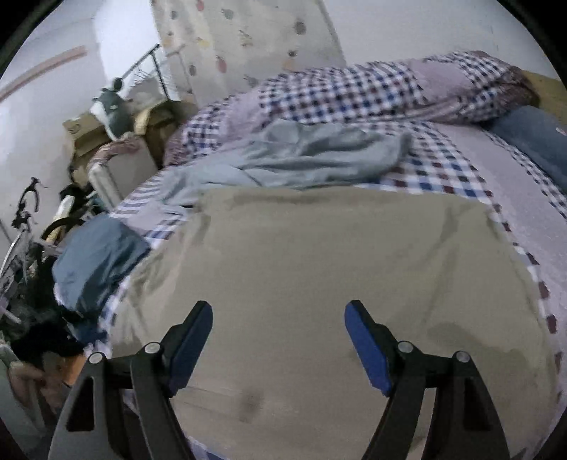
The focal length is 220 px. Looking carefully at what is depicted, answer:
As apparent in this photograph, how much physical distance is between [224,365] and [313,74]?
110.9 cm

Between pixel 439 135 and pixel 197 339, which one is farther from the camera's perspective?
pixel 439 135

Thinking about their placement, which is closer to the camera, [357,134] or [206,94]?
[357,134]

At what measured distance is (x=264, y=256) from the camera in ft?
0.874

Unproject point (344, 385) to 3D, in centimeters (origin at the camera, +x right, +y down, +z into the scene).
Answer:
(5.0, 10.7, 13.6)

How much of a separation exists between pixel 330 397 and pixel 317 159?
35.8 cm

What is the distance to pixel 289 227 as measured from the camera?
0.973 ft

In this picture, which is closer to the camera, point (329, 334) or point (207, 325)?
point (207, 325)

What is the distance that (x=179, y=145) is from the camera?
37.41 inches

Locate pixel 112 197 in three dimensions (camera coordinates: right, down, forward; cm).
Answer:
(-110.7, -31.3, 110.3)

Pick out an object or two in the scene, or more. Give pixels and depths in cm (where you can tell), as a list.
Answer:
- rolled checked quilt (372, 88): 60.0 cm
- folded dark teal garment (95, 262): 34.5 cm
- checked bed sheet (442, 170): 34.1 cm
- crumpled light grey-blue garment (301, 155)
- dark blue pillow (534, 141)
- beige garment (319, 283): 21.7 cm

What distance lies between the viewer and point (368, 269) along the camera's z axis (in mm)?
215

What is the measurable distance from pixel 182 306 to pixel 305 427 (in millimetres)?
190

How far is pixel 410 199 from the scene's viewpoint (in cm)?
28.3

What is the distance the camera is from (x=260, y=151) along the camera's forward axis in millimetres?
492

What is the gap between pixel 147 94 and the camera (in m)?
1.241

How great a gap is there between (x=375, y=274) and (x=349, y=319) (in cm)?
12.1

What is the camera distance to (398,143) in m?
0.367
